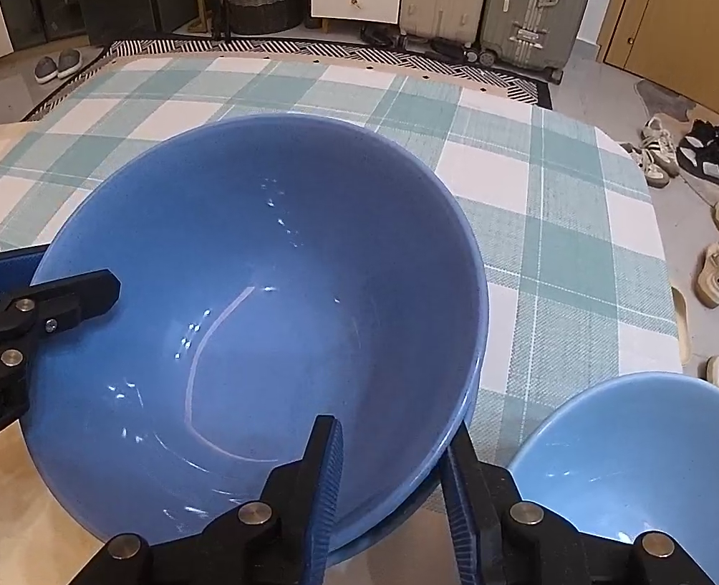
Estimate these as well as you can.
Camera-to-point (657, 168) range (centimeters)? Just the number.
108.2
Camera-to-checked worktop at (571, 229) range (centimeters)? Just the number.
30.8
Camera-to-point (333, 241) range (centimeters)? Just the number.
19.3
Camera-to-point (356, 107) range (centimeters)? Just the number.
39.4
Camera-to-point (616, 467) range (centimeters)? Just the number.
15.8
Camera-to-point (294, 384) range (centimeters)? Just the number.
18.6
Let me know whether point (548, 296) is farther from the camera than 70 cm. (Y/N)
N
